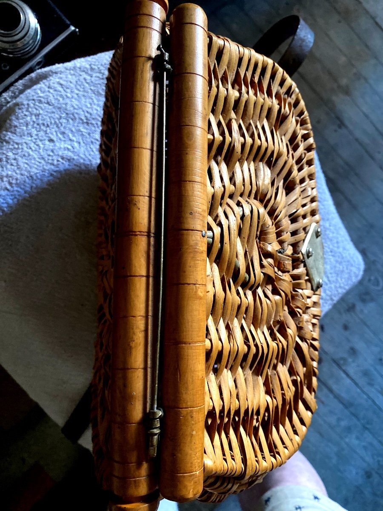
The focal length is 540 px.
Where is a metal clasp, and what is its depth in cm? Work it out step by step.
Position in the image: (162, 170)
Edges: (153, 455), (162, 47)
Span in the image = √((162 - 153)² + (455 - 47)²) = 408 px
Actual span ≈ 19.4 cm
Distance = focal length × actual span / span in the image = 540 × 19.4 / 408 = 25.7 cm
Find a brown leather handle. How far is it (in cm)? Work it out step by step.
Position in the image: (294, 46)
Edges: (263, 54), (310, 28)
Span in the image = √((310 - 263)² + (54 - 28)²) = 54 px
Actual span ≈ 4.1 cm
Distance = focal length × actual span / span in the image = 540 × 4.1 / 54 = 41.0 cm
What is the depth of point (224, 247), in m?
0.284
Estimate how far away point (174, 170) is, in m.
0.258
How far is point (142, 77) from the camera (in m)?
0.262
